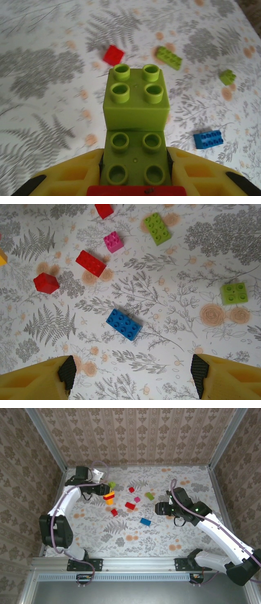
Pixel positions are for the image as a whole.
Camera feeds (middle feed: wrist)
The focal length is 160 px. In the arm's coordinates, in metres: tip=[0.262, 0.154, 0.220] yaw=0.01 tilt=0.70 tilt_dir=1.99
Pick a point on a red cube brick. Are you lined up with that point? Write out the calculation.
Red cube brick: at (45, 282)
Spot straight below the gripper: (169, 342)
Offset right in the image ~ -0.252 m
Offset up in the image ~ 0.129 m
Image right, in the arm's axes = (cos(yaw), sin(yaw)) = (cos(0.01), sin(0.01)) = (1.000, 0.010)
Image up, in the arm's axes = (-sin(yaw), cos(yaw)) = (-0.010, 1.000)
Move = offset right * image right + offset up * image up = -0.252 * (1.000, 0.010) + 0.129 * (-0.010, 1.000) = (-0.253, 0.126) m
Goal = tip + move = (0.262, 0.154) + (-0.253, 0.126) = (0.009, 0.280) m
Distance to move = sqrt((-0.253)**2 + 0.126**2) = 0.283 m
Lined up (within 0.02 m)? 0.283 >= 0.02, so no
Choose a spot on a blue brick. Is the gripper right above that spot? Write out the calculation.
Blue brick: at (124, 324)
Spot straight below the gripper: (169, 342)
Offset right in the image ~ -0.079 m
Offset up in the image ~ 0.035 m
Image right, in the arm's axes = (cos(yaw), sin(yaw)) = (cos(0.01), sin(0.01)) = (1.000, 0.010)
Image up, in the arm's axes = (-sin(yaw), cos(yaw)) = (-0.010, 1.000)
Move = offset right * image right + offset up * image up = -0.079 * (1.000, 0.010) + 0.035 * (-0.010, 1.000) = (-0.079, 0.034) m
Goal = tip + move = (0.262, 0.154) + (-0.079, 0.034) = (0.183, 0.188) m
Distance to move = sqrt((-0.079)**2 + 0.034**2) = 0.086 m
Lined up (within 0.02 m)? 0.086 >= 0.02, so no
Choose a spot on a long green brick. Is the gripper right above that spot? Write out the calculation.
Long green brick: at (157, 228)
Spot straight below the gripper: (169, 342)
Offset right in the image ~ -0.007 m
Offset up in the image ~ 0.221 m
Image right, in the arm's axes = (cos(yaw), sin(yaw)) = (cos(0.01), sin(0.01)) = (1.000, 0.010)
Image up, in the arm's axes = (-sin(yaw), cos(yaw)) = (-0.010, 1.000)
Move = offset right * image right + offset up * image up = -0.007 * (1.000, 0.010) + 0.221 * (-0.010, 1.000) = (-0.009, 0.221) m
Goal = tip + move = (0.262, 0.154) + (-0.009, 0.221) = (0.253, 0.375) m
Distance to move = sqrt((-0.009)**2 + 0.221**2) = 0.221 m
Lined up (within 0.02 m)? 0.221 >= 0.02, so no
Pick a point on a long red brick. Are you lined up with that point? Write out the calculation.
Long red brick: at (90, 263)
Spot straight below the gripper: (169, 342)
Offset right in the image ~ -0.151 m
Offset up in the image ~ 0.165 m
Image right, in the arm's axes = (cos(yaw), sin(yaw)) = (cos(0.01), sin(0.01)) = (1.000, 0.010)
Image up, in the arm's axes = (-sin(yaw), cos(yaw)) = (-0.010, 1.000)
Move = offset right * image right + offset up * image up = -0.151 * (1.000, 0.010) + 0.165 * (-0.010, 1.000) = (-0.153, 0.163) m
Goal = tip + move = (0.262, 0.154) + (-0.153, 0.163) = (0.109, 0.317) m
Distance to move = sqrt((-0.153)**2 + 0.163**2) = 0.224 m
Lined up (within 0.02 m)? 0.224 >= 0.02, so no
